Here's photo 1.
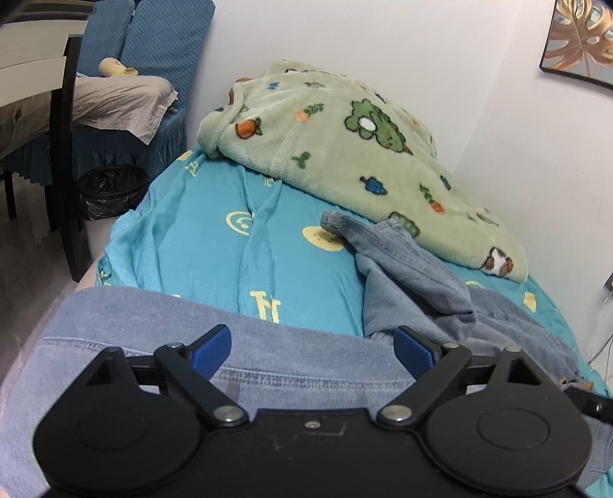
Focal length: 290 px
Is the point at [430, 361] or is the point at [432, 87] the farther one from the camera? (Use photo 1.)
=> The point at [432, 87]
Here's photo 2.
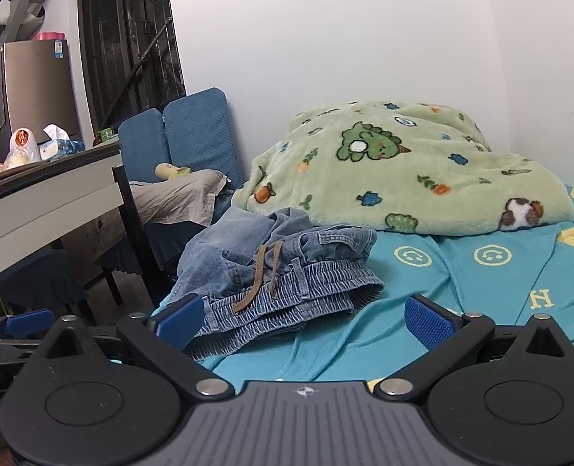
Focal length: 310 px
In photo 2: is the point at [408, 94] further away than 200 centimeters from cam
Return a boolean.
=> False
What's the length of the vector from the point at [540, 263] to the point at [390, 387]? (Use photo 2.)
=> 51.1 centimeters
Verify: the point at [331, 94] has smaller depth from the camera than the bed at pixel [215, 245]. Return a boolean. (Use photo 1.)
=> False
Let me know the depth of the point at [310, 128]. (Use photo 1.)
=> 55.6 centimeters
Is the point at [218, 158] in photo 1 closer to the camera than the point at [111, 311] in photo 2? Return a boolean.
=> True
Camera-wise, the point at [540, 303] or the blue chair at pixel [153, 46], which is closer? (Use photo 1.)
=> The point at [540, 303]
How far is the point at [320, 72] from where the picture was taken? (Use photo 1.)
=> 74.2 centimeters
